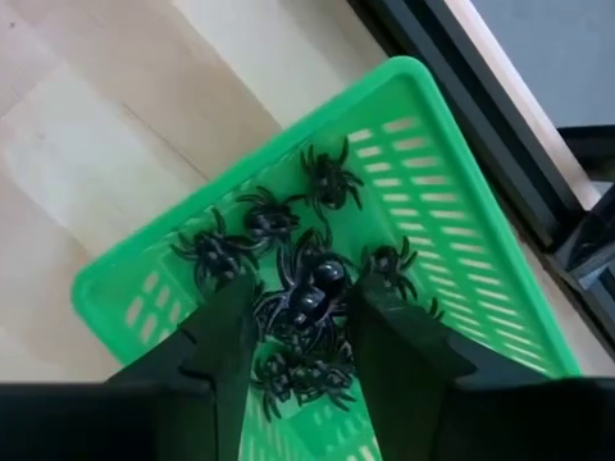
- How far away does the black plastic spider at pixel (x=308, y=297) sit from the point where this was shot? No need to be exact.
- 171 mm
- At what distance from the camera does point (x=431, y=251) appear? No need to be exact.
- 171 mm
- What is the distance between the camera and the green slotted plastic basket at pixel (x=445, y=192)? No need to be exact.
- 139 mm
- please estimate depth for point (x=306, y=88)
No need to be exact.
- 166 mm
